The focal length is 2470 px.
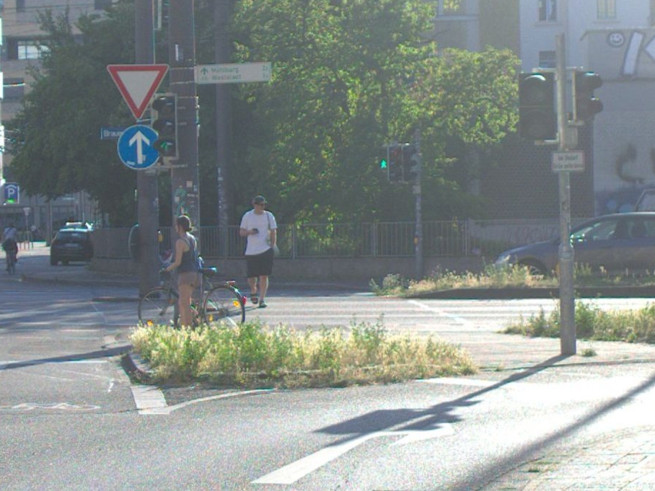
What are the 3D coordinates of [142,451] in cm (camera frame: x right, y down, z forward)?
(-125, 139, 1664)

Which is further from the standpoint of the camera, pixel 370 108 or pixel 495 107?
pixel 495 107

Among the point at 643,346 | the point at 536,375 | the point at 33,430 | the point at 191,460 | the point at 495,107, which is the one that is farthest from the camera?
the point at 495,107

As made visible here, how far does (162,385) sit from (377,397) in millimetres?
2507

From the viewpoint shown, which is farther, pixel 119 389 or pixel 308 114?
pixel 308 114

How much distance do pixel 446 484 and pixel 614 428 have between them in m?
4.01

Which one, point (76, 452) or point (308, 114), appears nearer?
point (76, 452)

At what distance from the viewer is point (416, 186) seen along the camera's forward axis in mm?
58951

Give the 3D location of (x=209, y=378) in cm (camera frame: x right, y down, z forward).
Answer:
(-111, 124, 2328)

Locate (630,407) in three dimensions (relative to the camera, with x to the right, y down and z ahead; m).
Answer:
(2.50, 1.33, 20.54)

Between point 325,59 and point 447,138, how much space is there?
3.54m

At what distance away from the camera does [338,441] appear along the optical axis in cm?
1748

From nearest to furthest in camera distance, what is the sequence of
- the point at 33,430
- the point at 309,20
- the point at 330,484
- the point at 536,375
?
the point at 330,484 < the point at 33,430 < the point at 536,375 < the point at 309,20

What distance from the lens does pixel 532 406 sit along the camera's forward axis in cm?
2082

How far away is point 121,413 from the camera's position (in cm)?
2014

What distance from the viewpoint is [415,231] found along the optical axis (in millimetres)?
59636

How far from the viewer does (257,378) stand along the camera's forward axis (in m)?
23.0

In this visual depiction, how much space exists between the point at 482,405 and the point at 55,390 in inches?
165

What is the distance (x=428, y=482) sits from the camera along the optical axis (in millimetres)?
14843

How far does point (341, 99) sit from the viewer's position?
61.5 metres

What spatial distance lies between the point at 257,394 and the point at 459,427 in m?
3.80

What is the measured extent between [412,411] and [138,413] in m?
2.25

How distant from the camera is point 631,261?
1727 inches
